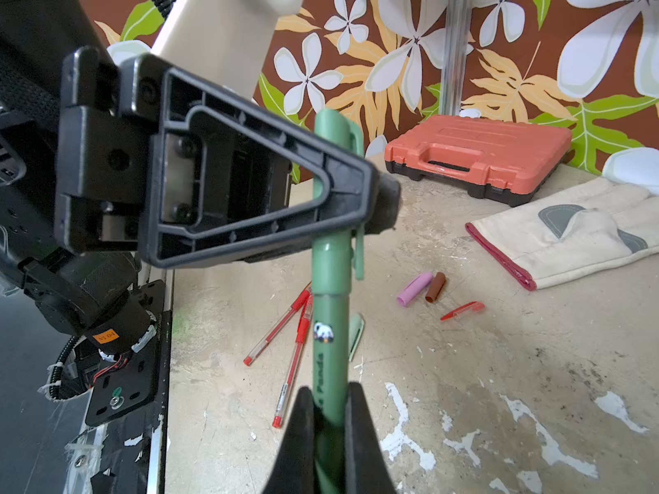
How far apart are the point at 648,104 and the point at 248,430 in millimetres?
674

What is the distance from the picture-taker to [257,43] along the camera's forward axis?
131mm

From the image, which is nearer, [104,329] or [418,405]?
[418,405]

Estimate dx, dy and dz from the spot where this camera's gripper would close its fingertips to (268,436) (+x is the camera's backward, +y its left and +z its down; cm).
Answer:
(-16.8, 5.6, 11.8)

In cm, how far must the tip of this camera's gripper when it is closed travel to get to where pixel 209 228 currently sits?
7.1

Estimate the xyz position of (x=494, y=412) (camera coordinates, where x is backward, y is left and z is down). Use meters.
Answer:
(-0.249, -0.145, 0.136)

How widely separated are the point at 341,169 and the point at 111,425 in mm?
376

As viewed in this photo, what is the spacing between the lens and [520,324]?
0.305 metres

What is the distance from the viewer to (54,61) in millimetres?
124

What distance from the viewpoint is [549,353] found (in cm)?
27.8

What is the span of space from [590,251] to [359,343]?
295 millimetres

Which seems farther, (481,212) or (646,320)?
(481,212)

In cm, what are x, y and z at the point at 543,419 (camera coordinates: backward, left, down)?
(-24.0, -18.1, 13.6)

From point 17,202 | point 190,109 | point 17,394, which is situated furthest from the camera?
point 17,394

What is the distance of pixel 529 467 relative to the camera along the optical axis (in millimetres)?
219

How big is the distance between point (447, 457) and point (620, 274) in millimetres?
288

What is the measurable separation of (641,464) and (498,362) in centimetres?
10.2

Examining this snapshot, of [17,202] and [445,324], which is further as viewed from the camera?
[445,324]

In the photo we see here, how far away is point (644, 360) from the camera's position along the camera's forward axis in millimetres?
261

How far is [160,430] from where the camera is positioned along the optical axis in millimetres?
282

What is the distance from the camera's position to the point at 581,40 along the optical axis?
0.464 meters

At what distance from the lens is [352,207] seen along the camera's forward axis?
8.0cm

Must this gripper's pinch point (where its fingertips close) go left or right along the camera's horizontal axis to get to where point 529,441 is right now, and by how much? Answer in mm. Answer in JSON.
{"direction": "right", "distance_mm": 165}

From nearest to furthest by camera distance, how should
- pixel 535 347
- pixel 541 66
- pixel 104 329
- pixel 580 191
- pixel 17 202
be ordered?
pixel 17 202, pixel 535 347, pixel 104 329, pixel 580 191, pixel 541 66

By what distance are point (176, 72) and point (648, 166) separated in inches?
25.78

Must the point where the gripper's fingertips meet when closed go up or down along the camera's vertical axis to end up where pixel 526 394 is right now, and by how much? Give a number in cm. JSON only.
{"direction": "down", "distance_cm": 7.3}

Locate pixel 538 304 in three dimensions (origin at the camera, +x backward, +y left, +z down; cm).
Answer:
(-31.9, -23.3, 5.9)
